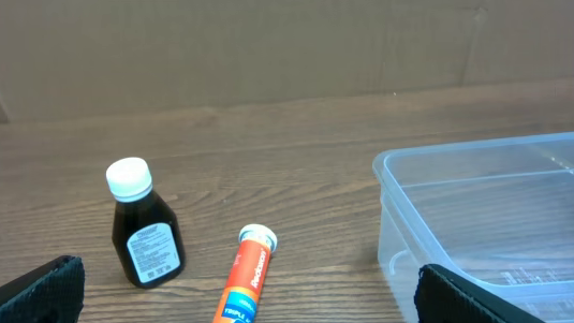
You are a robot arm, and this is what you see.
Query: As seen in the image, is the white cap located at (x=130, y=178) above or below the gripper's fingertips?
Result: In the image, the white cap located at (x=130, y=178) is above the gripper's fingertips.
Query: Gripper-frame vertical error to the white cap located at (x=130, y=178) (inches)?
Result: The up/down move of the end effector in its own frame that lines it up with the white cap located at (x=130, y=178) is 2.1 inches down.
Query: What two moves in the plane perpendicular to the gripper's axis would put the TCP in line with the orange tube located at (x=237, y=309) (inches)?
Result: To line the gripper up with the orange tube located at (x=237, y=309) in its own frame, it should move 0.3 inches to the left and 5.1 inches down.
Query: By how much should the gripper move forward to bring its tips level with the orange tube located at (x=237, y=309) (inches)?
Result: To be level with the orange tube located at (x=237, y=309), the gripper must still advance 3.8 inches.
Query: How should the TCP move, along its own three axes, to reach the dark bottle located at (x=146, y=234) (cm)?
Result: The fingertips will meet the dark bottle located at (x=146, y=234) after a gripper-frame move of 7.8 centimetres to the left, 10.1 centimetres down and 14.1 centimetres forward.
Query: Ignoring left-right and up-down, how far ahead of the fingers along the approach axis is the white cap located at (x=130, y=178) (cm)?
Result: Along where the gripper points, the separation between its tips and the white cap located at (x=130, y=178) is 14.7 centimetres.
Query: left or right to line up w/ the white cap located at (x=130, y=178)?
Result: In this image, the white cap located at (x=130, y=178) sits on the gripper's left.
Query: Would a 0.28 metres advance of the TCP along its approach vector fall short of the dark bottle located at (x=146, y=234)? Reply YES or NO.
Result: NO
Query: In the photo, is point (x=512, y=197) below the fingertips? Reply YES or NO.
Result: NO.
